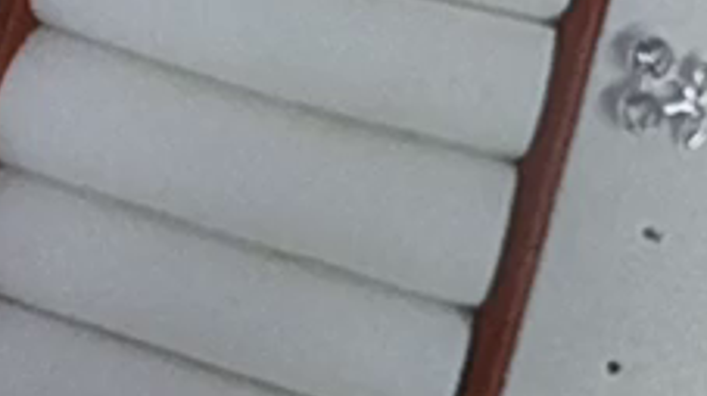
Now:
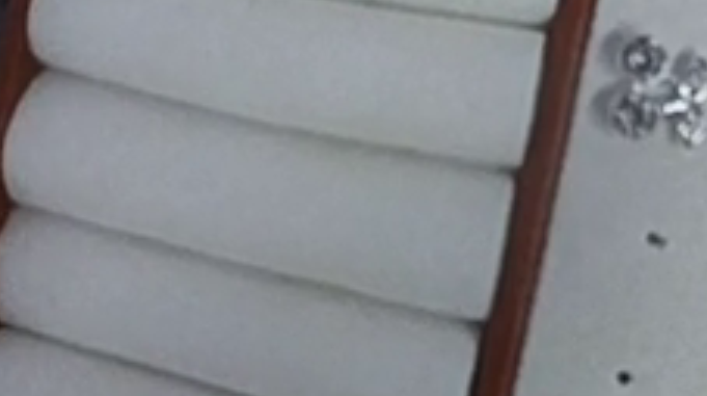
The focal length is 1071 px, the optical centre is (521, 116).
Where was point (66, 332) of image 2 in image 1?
[45, 299]
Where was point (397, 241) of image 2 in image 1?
[401, 233]
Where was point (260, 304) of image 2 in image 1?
[258, 289]
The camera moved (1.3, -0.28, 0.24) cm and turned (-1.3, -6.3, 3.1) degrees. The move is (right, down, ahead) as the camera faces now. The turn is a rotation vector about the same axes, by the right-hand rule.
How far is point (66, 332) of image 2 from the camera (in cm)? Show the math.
Same point in image 1: (45, 299)
Lens distortion: too large to triangulate
Depth by eye ≈ 10.9 cm
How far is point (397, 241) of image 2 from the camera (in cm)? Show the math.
Same point in image 1: (401, 233)
Lens distortion: small
Without the rotation = (401, 233) rotated by (1.3, 6.3, -3.1) degrees = (525, 211)
Parallax in x = 525 − 397 = 128 px
Pixels from centre = 525 − 521 = 4 px
Depth = (focal length × move right − pixels from centre × move ahead) ÷ parallax = (1071 × 1.3 − 4 × 0.24) ÷ 128 = (1392.3 − 0.96) ÷ 128 = 1391.34 ÷ 128 = 10.9 cm
